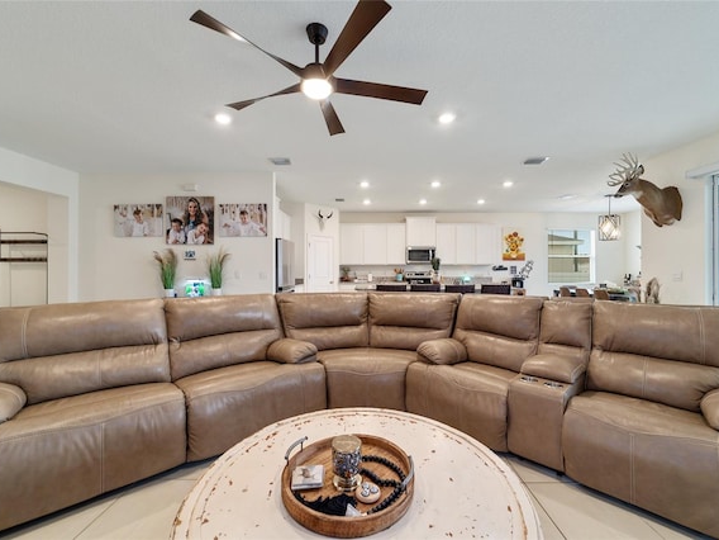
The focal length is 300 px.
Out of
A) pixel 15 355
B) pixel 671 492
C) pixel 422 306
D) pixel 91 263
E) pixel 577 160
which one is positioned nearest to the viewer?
pixel 671 492

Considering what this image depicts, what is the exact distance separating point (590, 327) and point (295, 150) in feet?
11.2

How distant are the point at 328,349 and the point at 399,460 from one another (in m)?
1.75

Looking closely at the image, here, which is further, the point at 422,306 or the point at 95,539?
the point at 422,306

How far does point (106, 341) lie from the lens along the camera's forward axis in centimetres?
216

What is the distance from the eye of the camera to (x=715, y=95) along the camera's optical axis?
235cm

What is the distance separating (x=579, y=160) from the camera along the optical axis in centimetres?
384

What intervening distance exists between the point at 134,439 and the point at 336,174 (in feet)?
12.5

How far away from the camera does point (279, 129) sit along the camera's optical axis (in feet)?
10.1

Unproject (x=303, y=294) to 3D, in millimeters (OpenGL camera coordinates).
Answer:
(-573, -255, -3110)

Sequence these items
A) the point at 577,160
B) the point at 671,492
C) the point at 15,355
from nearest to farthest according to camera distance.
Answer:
the point at 671,492
the point at 15,355
the point at 577,160

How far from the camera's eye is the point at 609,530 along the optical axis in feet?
4.81

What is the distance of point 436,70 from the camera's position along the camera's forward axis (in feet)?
6.87

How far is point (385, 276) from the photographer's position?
7.77 meters

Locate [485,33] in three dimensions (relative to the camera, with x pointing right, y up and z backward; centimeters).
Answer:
(74, 138, -174)

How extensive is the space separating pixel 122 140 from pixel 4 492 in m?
3.26

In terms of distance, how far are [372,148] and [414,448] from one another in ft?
10.3

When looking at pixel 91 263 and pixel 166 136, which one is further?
pixel 91 263

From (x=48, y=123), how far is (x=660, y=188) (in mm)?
6934

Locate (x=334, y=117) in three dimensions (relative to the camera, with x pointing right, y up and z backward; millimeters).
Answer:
(-164, 1046, -2061)

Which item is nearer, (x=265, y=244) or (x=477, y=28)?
(x=477, y=28)

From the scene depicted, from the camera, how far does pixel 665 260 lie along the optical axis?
12.2 feet

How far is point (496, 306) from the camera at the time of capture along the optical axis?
259 centimetres
